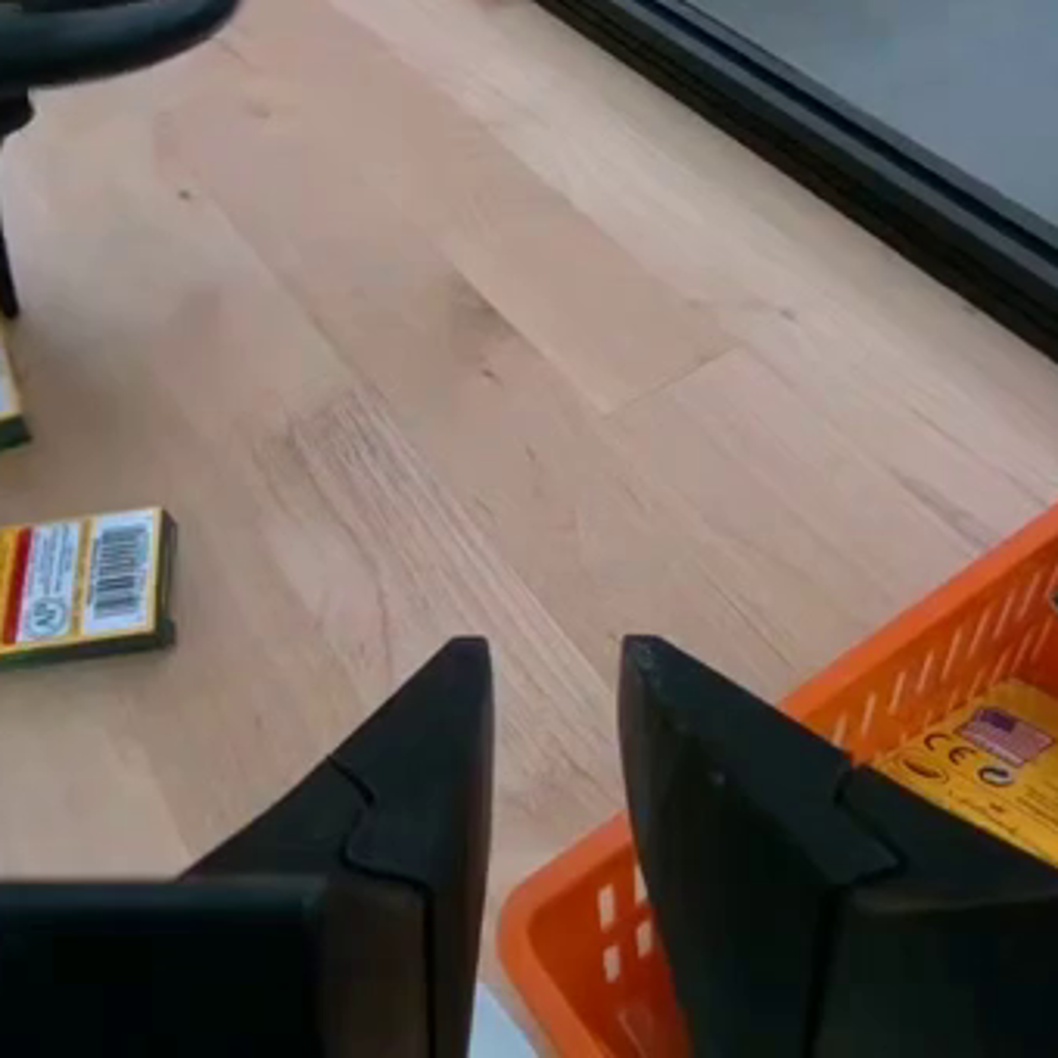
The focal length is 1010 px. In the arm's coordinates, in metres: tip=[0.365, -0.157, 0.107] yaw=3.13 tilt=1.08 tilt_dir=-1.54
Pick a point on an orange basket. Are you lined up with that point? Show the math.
Orange basket: pixel (919, 714)
Spot straight below the gripper: (556, 851)
Gap right in the image ~ 0.068 m
Gap up in the image ~ 0.034 m
Image right, in the arm's axes = (cos(yaw), sin(yaw)) = (cos(3.13), sin(3.13)) = (-1.000, 0.012)
Image up, in the arm's axes = (-sin(yaw), cos(yaw)) = (-0.012, -1.000)
Move = gap right * image right + gap up * image up = 0.068 * (-1.000, 0.012) + 0.034 * (-0.012, -1.000) = (-0.068, -0.033) m
New position = tip + move = (0.365, -0.157) + (-0.068, -0.033) = (0.297, -0.190) m
Distance to move = sqrt((-0.068)**2 + (-0.033)**2) = 0.076 m
Lined up (within 0.02 m)? 0.076 >= 0.02, so no
